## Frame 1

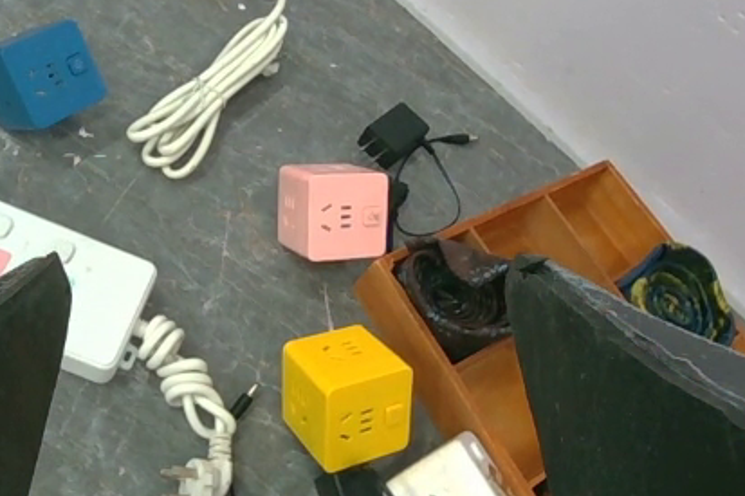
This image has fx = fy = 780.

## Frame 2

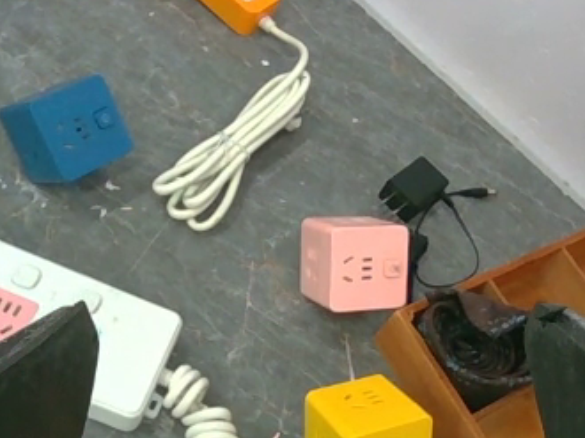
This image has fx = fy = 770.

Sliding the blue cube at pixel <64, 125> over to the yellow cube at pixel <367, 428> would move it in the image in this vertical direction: down.
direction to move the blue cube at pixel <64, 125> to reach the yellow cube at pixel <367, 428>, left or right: right
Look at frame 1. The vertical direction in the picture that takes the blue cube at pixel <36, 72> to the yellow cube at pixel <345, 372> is down.
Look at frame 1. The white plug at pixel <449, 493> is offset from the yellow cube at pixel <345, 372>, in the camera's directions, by 5.9 centimetres to the right, 6.7 centimetres down and 1.1 centimetres back.
